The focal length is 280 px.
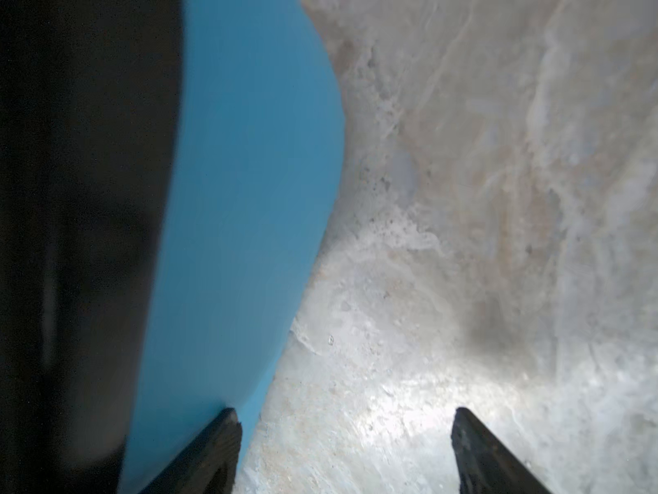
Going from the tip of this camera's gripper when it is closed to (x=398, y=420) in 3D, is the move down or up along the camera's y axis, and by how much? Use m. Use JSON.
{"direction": "down", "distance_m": 0.023}

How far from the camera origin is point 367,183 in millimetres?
118

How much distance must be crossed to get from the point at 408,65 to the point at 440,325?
96mm

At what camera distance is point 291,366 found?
15.4 centimetres

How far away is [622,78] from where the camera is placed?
3.14 inches

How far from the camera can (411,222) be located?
0.112 m

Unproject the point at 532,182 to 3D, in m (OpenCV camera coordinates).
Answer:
(0.069, -0.020, 0.093)

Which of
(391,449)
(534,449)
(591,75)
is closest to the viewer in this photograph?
(591,75)

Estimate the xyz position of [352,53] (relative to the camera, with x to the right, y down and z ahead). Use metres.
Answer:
(0.009, -0.070, 0.113)

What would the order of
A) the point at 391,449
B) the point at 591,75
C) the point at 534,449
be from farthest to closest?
the point at 391,449 > the point at 534,449 > the point at 591,75

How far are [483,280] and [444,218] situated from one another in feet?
0.088

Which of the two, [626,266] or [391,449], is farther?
[391,449]

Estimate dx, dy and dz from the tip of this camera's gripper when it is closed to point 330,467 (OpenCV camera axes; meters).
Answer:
(-0.002, 0.064, 0.063)

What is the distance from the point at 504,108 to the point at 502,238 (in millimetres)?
41

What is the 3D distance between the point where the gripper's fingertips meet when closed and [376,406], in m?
0.052

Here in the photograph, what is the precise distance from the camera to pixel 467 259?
0.105 metres

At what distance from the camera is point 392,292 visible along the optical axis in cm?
12.1

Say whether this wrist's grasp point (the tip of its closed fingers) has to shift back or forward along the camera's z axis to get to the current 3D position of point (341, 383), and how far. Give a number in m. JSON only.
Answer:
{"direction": "forward", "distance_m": 0.050}

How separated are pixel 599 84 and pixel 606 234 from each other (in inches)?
1.66

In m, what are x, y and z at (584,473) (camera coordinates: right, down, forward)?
(0.099, 0.082, 0.098)

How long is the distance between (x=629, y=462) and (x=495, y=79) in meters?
0.135

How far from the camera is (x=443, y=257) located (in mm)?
109

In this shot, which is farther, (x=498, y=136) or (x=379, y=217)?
(x=379, y=217)

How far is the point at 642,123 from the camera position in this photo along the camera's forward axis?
0.079 m

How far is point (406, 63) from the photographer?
0.343 feet

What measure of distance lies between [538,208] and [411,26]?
0.075 metres

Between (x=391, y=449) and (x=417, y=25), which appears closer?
(x=417, y=25)
